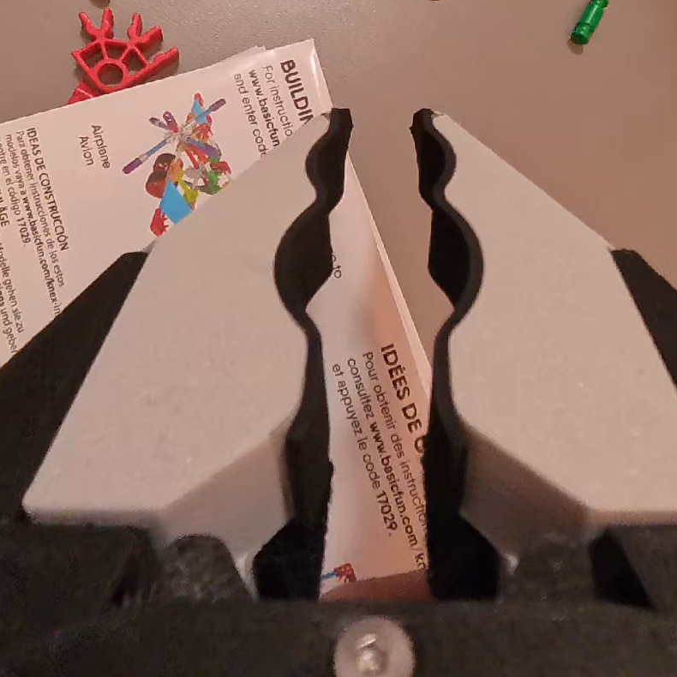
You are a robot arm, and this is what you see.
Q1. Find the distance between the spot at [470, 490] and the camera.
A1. 0.078 meters

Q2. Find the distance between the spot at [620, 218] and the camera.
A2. 0.214 meters

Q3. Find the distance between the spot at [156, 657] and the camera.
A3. 0.057 meters

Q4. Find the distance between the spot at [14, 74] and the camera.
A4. 0.181 meters

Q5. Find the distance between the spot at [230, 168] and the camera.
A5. 0.172 meters

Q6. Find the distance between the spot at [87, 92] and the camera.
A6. 0.184 meters

